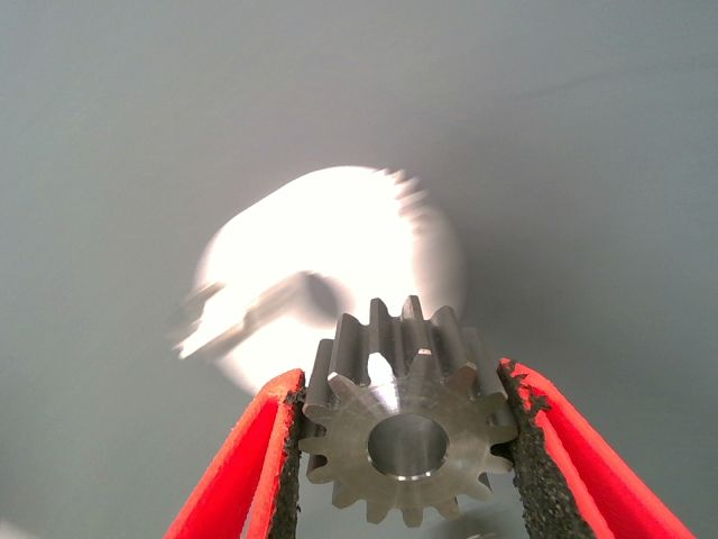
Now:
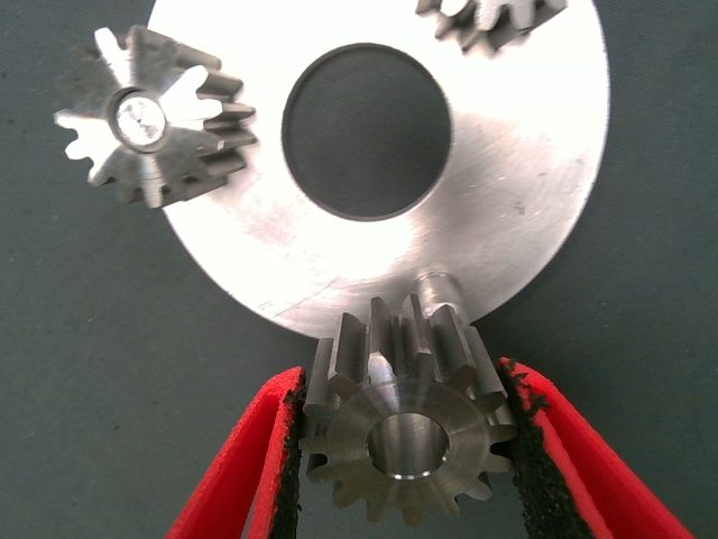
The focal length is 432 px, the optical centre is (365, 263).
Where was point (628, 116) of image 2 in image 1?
[475, 257]
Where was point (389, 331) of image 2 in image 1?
on the gripper
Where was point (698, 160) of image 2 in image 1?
[519, 272]
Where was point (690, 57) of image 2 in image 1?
[501, 224]
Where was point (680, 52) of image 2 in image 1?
[495, 223]
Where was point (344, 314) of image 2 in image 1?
on the gripper
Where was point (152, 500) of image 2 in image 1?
hidden
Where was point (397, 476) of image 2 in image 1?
moved
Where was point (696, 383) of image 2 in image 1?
hidden
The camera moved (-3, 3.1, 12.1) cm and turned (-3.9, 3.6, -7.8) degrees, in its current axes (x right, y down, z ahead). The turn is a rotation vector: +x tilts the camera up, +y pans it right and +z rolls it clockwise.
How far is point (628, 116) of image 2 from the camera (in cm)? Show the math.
Match in image 1: (475, 257)
Lens distortion: small
With the camera's turn undone = (475, 257) rotated by (3.9, -3.6, 7.8) degrees = (449, 241)
Shift in x = 449 - 628 = -179 px
Pixels from centre = 449 - 365 = 84 px
Depth = (focal length * move right - pixels from centre * move ahead) / shift = (432 * (-3) - 84 * 12.1) / (-179) = (-1296 - 1016.4) / (-179) = -2312.4 / (-179) = 12.9 cm
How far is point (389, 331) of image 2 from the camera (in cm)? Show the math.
Match in image 1: it moves with the camera, so can't triangulate
Depth by eye ≈ 9.3 cm
